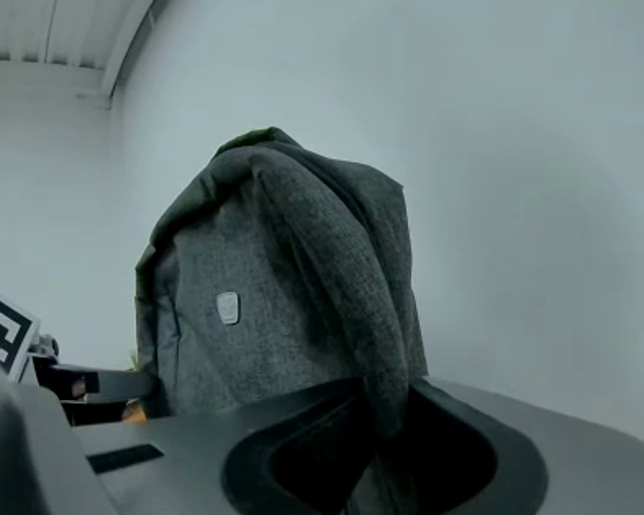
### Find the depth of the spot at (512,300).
About 29.4 centimetres.

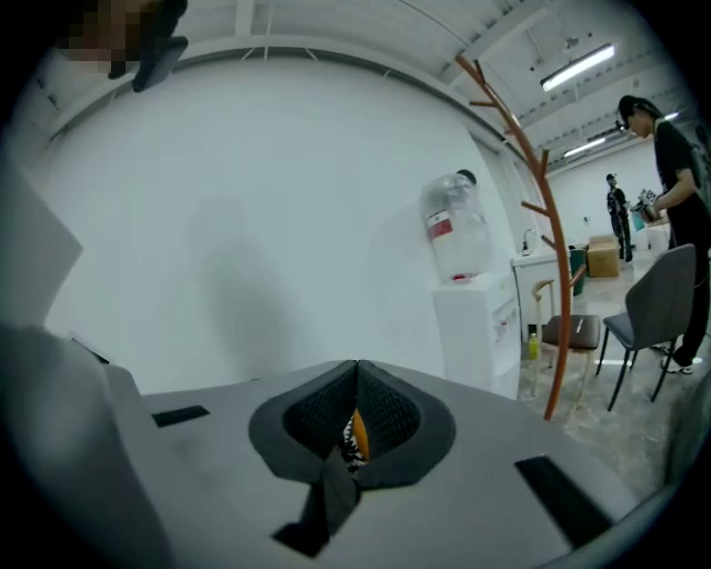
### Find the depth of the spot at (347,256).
About 65.3 centimetres.

